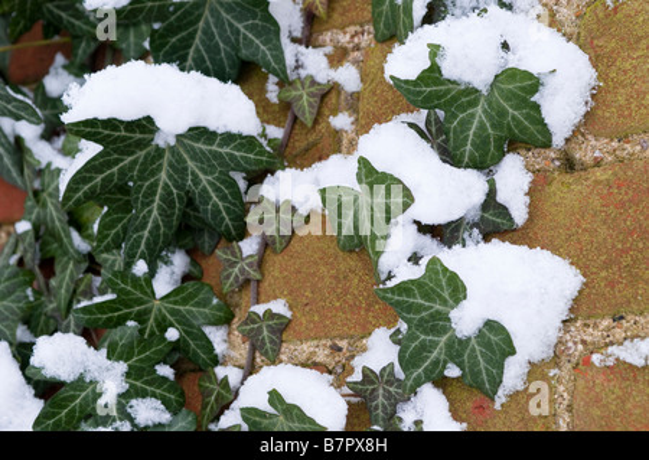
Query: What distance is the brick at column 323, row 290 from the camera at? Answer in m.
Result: 0.452 m.
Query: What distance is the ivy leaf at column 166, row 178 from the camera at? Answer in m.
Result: 0.466 m.
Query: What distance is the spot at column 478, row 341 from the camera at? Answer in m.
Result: 0.408 m.
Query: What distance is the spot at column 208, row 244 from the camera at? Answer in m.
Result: 0.483 m.
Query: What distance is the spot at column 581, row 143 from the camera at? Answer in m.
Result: 0.414 m.
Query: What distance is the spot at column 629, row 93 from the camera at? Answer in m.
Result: 0.405 m.
